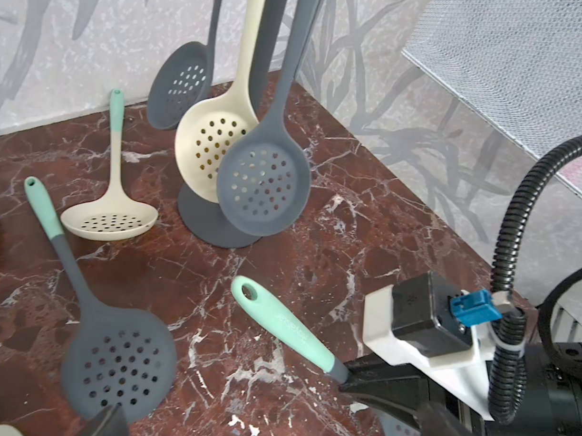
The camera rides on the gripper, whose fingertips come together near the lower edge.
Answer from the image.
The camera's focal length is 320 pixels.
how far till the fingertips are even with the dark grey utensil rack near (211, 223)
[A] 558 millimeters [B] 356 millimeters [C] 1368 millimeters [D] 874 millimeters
[B] 356 millimeters
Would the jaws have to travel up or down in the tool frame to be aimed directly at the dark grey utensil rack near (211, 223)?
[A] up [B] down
[B] down
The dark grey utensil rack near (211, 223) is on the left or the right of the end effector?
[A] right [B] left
[B] left
